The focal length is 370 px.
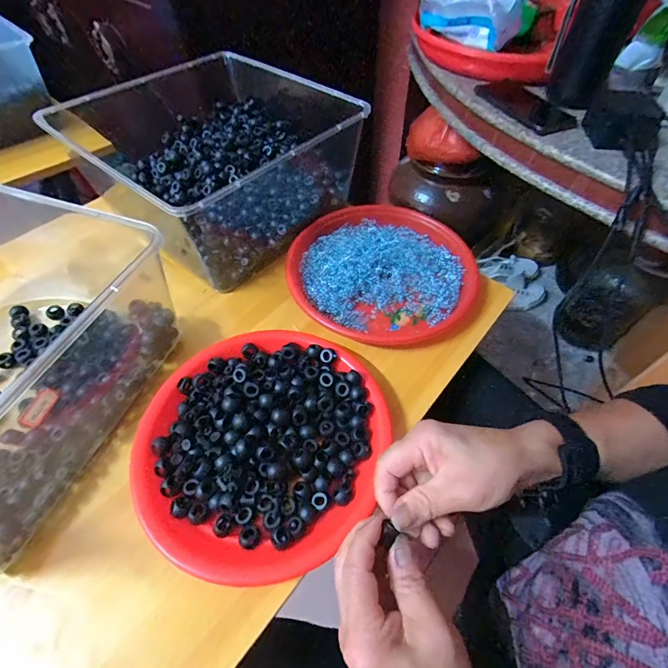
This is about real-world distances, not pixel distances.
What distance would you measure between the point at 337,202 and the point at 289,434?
13.85 inches

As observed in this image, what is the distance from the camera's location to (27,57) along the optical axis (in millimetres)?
658

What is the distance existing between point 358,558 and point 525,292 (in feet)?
3.205

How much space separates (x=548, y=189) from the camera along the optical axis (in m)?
0.570

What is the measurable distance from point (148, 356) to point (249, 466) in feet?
0.514

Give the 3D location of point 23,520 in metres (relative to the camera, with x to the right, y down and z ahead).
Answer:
(-0.254, 0.153, 0.318)

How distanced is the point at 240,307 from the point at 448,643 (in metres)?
0.388

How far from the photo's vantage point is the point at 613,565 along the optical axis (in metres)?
0.193

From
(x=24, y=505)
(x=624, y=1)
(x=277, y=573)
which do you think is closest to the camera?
(x=277, y=573)

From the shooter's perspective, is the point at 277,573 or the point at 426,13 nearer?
the point at 277,573

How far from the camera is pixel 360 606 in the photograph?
0.220 m

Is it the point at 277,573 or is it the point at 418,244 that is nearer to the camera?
the point at 277,573

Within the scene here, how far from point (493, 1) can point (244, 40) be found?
25.81 inches

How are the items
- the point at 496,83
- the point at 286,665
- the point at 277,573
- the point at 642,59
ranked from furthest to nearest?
1. the point at 642,59
2. the point at 496,83
3. the point at 286,665
4. the point at 277,573

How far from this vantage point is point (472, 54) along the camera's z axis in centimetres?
65.6

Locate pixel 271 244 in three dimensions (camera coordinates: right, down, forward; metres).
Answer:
(-0.083, -0.122, 0.510)

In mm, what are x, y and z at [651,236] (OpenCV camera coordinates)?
(431, -133, 487)

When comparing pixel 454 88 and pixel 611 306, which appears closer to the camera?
pixel 454 88

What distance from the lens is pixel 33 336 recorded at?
441 mm

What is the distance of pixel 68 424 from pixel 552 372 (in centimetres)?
94.2

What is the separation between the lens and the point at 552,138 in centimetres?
54.8

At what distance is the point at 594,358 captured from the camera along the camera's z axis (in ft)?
3.032

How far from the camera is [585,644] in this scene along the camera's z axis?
0.600 ft
